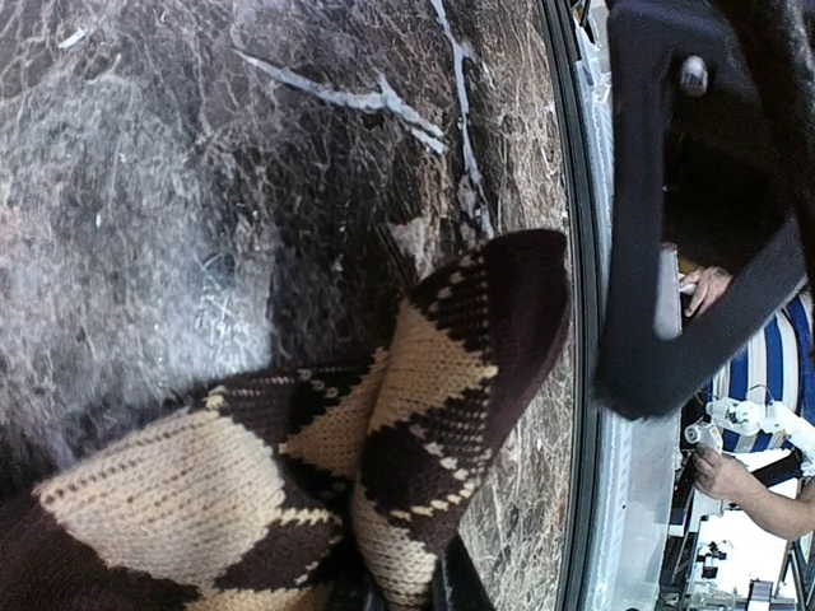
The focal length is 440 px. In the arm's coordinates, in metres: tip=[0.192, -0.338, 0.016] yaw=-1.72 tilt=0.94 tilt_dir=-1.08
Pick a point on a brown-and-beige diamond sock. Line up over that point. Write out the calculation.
Brown-and-beige diamond sock: pixel (383, 434)
Spot straight below the gripper: (379, 528)
Error right in the picture: about -0.019 m
Error up in the picture: about 0.031 m
Picture right, in the arm's axes = (cos(yaw), sin(yaw)) = (cos(-1.72), sin(-1.72)) = (-0.149, -0.989)
Picture up, in the arm's axes = (-sin(yaw), cos(yaw)) = (0.989, -0.149)
Move = error right * picture right + error up * picture up = -0.019 * (-0.149, -0.989) + 0.031 * (0.989, -0.149) = (0.033, 0.014) m
New position = tip + move = (0.192, -0.338) + (0.033, 0.014) = (0.225, -0.324) m
Distance to move = sqrt(0.033^2 + 0.014^2) = 0.036 m
Lined up already (within 0.02 m)? 0.036 >= 0.02, so no
